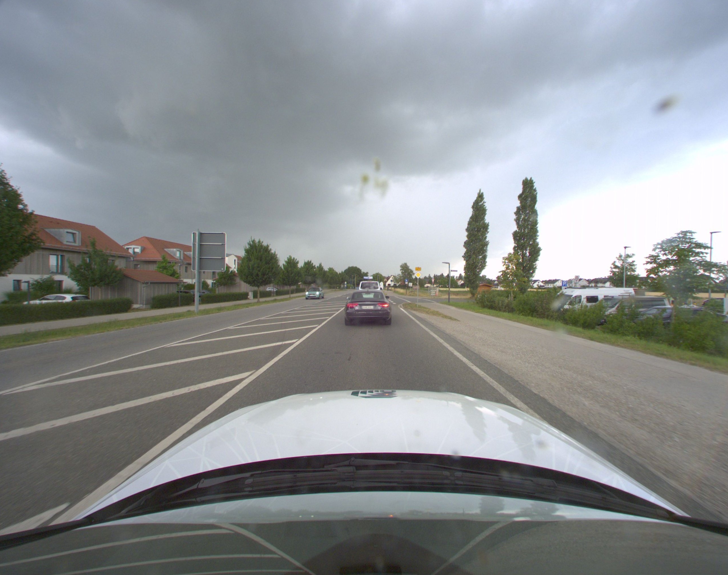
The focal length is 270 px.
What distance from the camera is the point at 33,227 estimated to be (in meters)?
10.5

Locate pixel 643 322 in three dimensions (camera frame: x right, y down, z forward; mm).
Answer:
(11568, 1426, 11131)

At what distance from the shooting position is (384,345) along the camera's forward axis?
710cm

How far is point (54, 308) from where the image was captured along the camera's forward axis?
56.8 feet

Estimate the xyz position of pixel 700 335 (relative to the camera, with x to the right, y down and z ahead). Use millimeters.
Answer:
(10555, 1490, 8383)

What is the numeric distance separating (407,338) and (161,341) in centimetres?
708

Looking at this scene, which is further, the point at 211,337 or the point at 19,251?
the point at 19,251

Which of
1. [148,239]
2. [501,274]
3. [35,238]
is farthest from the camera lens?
[148,239]

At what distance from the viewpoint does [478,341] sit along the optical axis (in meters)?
7.70

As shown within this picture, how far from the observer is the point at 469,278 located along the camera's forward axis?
39.4 m

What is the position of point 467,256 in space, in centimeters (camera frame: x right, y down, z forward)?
(1487, -446, 3920)

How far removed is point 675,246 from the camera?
1115 centimetres

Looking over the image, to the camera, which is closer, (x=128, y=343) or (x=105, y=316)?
(x=128, y=343)

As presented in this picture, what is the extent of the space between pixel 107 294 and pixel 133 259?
2471 centimetres

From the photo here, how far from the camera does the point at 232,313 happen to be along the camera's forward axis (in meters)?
16.8

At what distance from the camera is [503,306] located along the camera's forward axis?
71.8 feet

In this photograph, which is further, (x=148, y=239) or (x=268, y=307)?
(x=148, y=239)

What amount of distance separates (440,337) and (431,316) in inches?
246

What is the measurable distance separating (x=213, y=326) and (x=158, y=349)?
416 centimetres

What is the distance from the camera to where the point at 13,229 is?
9.99 metres

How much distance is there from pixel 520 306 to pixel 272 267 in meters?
25.6

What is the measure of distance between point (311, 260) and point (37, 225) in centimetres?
4671

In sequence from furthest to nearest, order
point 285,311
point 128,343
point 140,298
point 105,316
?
point 140,298
point 105,316
point 285,311
point 128,343
